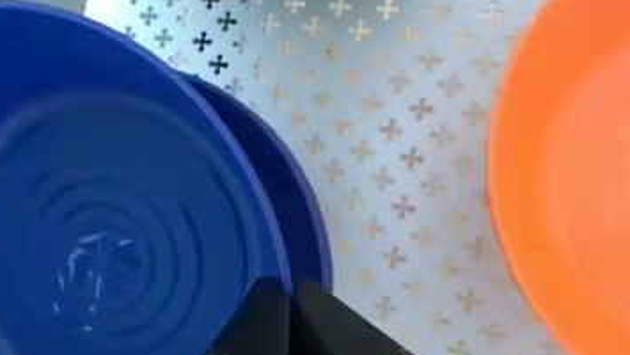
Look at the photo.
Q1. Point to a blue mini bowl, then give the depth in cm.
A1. <39, 240>, 14.9 cm

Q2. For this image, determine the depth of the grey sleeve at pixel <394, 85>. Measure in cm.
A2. no grey sleeve visible

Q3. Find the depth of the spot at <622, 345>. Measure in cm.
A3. 14.5 cm

